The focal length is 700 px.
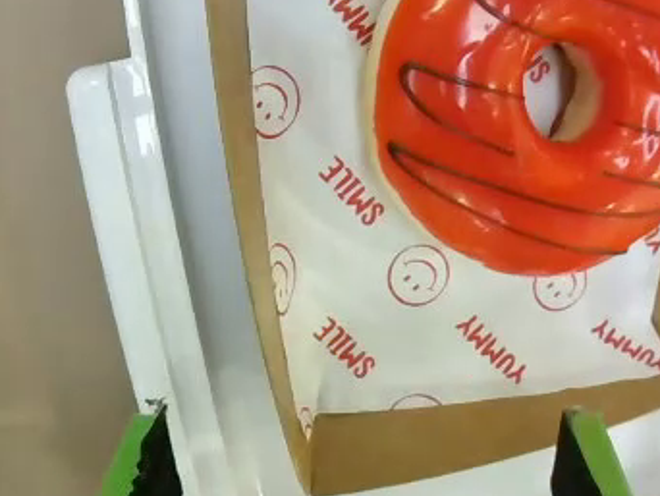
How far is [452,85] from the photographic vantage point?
14.4 centimetres

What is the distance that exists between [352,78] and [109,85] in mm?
62

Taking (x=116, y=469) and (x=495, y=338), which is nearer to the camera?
(x=116, y=469)

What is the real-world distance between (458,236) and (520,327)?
5.7 centimetres

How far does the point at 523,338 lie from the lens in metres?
0.20

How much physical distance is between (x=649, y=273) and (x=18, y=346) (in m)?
0.19

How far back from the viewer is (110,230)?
156 millimetres

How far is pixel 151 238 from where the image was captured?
15.8cm

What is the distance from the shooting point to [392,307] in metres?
0.19

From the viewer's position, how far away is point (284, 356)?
0.19 metres

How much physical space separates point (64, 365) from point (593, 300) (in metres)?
0.16

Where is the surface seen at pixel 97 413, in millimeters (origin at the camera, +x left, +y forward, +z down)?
(70, 197, 50)

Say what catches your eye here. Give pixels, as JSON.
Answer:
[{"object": "cardboard box", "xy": [294, 396]}]

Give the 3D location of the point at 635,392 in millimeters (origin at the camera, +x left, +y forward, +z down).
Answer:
(-92, 194, 44)

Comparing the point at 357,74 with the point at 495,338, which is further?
the point at 495,338

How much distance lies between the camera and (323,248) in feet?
0.61

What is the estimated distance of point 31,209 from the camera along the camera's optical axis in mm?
178
